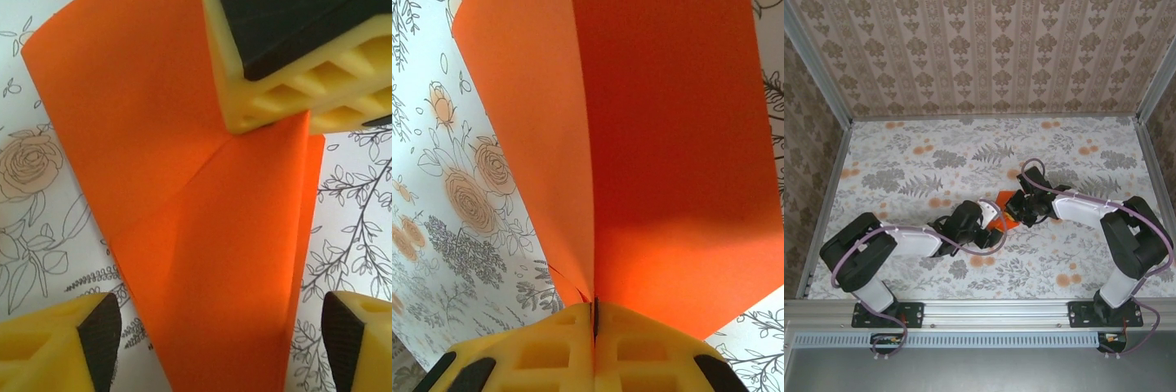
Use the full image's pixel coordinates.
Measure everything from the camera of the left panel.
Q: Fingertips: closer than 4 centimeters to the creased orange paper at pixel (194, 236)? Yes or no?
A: yes
